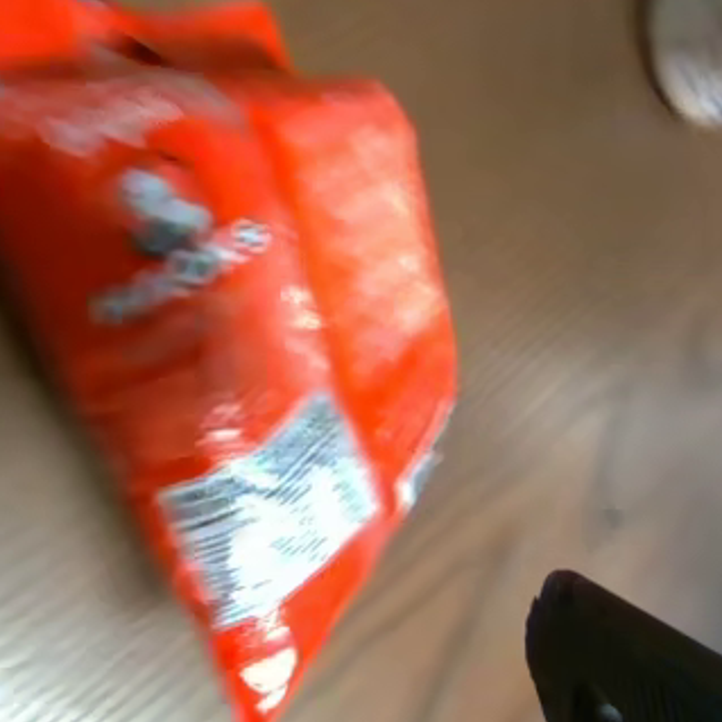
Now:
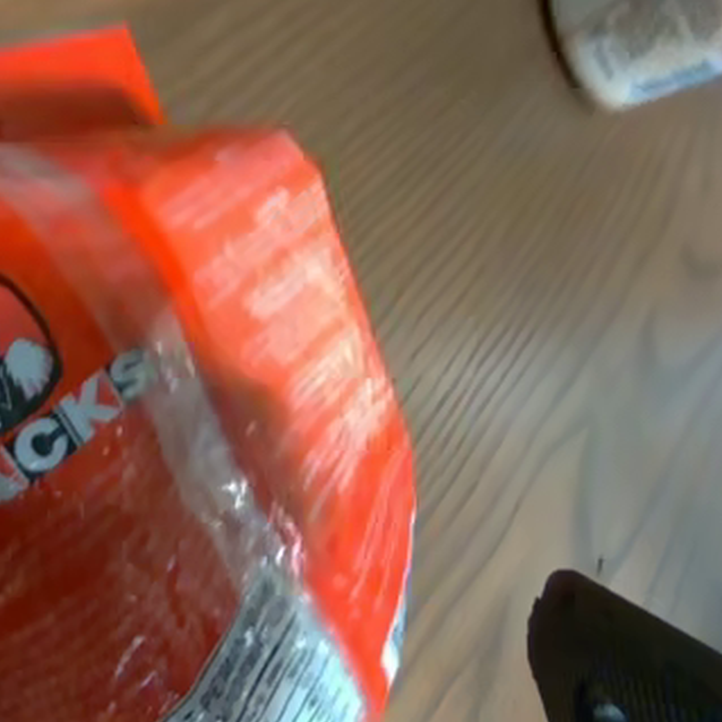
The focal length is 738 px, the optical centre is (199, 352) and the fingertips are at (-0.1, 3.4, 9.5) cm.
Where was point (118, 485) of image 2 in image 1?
[234, 304]
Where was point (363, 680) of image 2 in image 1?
[381, 493]
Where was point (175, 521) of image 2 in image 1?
[267, 337]
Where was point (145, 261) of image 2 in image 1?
[271, 163]
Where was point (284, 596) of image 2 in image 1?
[333, 413]
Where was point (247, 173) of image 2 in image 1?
[348, 112]
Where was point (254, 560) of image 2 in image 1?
[316, 380]
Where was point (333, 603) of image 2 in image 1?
[368, 432]
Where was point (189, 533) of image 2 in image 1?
[275, 347]
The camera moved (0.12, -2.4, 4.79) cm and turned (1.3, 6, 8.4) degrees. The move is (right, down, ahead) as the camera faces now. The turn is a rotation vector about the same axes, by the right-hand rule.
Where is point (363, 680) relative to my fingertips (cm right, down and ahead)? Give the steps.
Match in image 1: (381, 493)
Lens distortion: small
With the camera's turn undone = (381, 493) rotated by (-1.3, -6, -8.4) degrees = (321, 485)
Shift in y = 485 - 680 = -195 px
Pixels from centre = 485 - 352 = 133 px
Depth = (focal length · move down - pixels from centre · move ahead) / shift = (738 · (-2.4) - 133 · 4.79) / (-195) = (-1771.2 - 637.07) / (-195) = -2408.27 / (-195) = 12.4 cm
Right of the camera = (x - centre x) · depth / focal length = (363 - 199) · 12.4 / 738 = 2.8 cm
Down from the camera = (y - centre y) · depth / focal length = (680 - 352) · 12.4 / 738 = 5.5 cm
From the fingertips = (right, down, depth) - fingertips = (2.8, 5.5, 12.4) - (-0.1, 3.4, 9.5) = (2.9, 2.1, 2.9) cm
Between the fingers? no
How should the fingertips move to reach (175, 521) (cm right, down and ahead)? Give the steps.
Match in image 1: (267, 337)
Lens distortion: small
With the camera's turn undone = (267, 337) rotated by (-1.3, -6, -8.4) degrees = (188, 350)
Shift in y = 350 - 521 = -171 px
Pixels from centre = 350 - 352 = -2 px
Depth = (focal length · move down - pixels from centre · move ahead) / shift = (738 · (-2.4) - (-2) · 4.79) / (-171) = (-1771.2 - (-9.58)) / (-171) = -1761.62 / (-171) = 10.3 cm
Right of the camera = (x - centre x) · depth / focal length = (175 - 199) · 10.3 / 738 = -0.3 cm
Down from the camera = (y - centre y) · depth / focal length = (521 - 352) · 10.3 / 738 = 2.4 cm
From the fingertips = (right, down, depth) - fingertips = (-0.3, 2.4, 10.3) - (-0.1, 3.4, 9.5) = (-0.2, -1.0, 0.8) cm
Between the fingers? maybe
